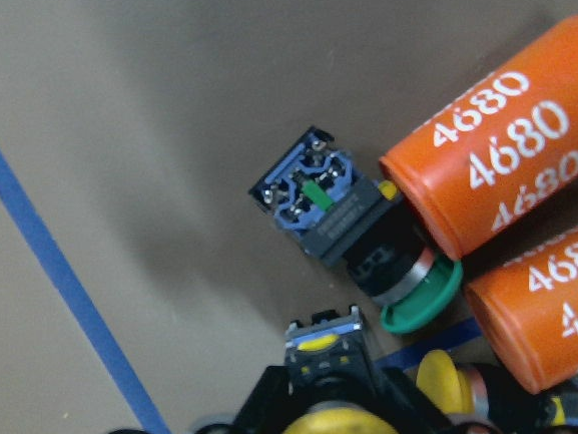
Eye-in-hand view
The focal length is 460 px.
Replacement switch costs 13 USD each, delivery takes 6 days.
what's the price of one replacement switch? 13 USD
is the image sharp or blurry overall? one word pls Blurry
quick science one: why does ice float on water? Ice is less dense than liquid water, so it floats.
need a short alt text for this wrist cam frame Push buttons beside orange 4680 cylinders
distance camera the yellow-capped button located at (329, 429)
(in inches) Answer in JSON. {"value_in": 4.5}
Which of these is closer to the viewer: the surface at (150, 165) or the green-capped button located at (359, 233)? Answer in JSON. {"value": "green-capped button located at (359, 233)"}
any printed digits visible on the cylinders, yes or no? Yes, digits are printed on them
